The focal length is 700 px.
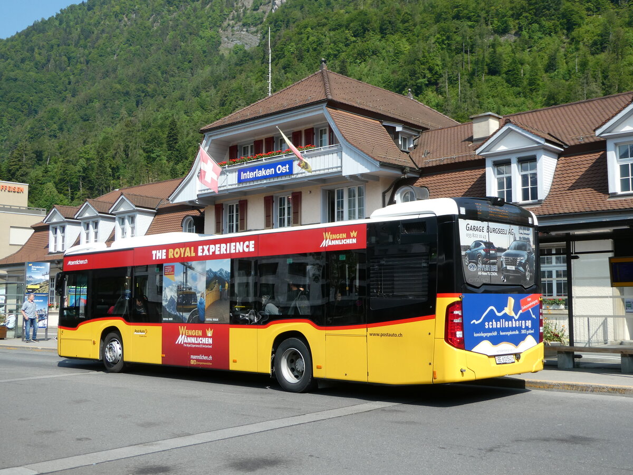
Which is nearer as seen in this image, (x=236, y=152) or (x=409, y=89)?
(x=236, y=152)

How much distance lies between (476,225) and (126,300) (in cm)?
897

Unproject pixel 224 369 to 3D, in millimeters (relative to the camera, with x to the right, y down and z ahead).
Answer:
(-1831, 2632, 13922)

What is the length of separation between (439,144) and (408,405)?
1710 cm

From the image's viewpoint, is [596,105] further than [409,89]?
No

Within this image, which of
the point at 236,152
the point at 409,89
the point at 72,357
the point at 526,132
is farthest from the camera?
the point at 409,89

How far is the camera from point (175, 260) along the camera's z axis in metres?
15.1

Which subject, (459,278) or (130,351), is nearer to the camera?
(459,278)

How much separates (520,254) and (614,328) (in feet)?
25.6

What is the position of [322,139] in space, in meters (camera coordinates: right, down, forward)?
(0.22, -3.87, 27.38)

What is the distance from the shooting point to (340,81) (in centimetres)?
2986

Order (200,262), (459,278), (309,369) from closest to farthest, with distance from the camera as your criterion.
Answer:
(459,278) → (309,369) → (200,262)

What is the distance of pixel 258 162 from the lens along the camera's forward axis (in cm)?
2788

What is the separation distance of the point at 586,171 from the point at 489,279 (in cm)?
1124

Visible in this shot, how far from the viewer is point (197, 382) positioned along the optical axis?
14562 mm

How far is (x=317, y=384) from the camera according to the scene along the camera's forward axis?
12.7 metres

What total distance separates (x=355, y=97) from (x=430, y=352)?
757 inches

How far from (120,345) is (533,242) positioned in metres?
9.83

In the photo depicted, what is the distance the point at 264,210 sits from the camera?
94.8 ft

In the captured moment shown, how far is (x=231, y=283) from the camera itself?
13.8 m

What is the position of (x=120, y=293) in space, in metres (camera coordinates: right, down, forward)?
(-4.62, 1.32, 16.41)

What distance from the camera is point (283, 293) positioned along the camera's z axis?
12883 millimetres

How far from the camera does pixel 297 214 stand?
27438 millimetres
